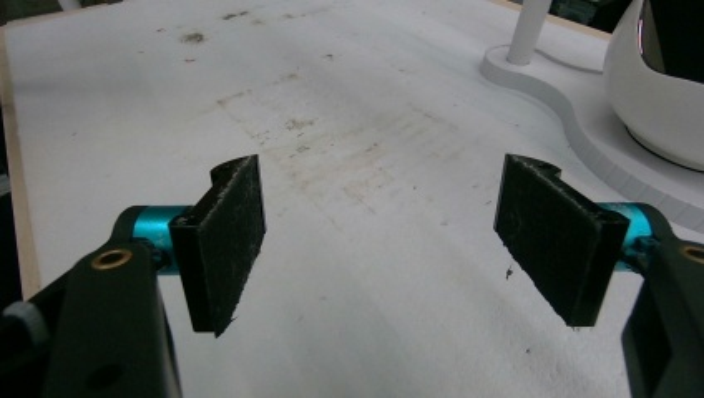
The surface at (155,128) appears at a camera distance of 274 millimetres.
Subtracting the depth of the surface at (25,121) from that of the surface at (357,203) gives -68 millimetres.
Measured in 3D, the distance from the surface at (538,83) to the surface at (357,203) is 190 millimetres.
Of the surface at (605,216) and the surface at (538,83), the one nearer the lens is the surface at (605,216).
